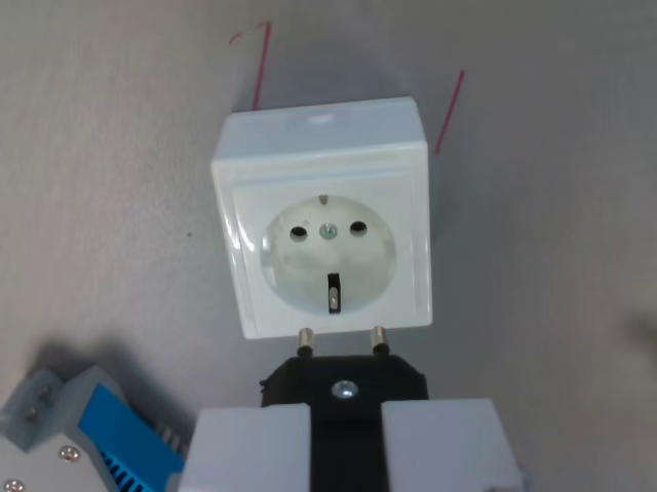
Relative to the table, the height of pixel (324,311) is 2.0 inches.
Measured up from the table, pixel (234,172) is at 2.0 inches.
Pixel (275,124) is 0.8 inches above the table.
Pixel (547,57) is 0.0 inches above the table.
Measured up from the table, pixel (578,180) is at 0.0 inches.
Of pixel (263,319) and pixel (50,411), pixel (50,411) is lower.
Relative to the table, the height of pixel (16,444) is 1.6 inches.
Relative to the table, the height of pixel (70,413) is 1.2 inches.
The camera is 8.3 inches above the table.
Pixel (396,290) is 2.0 inches above the table.
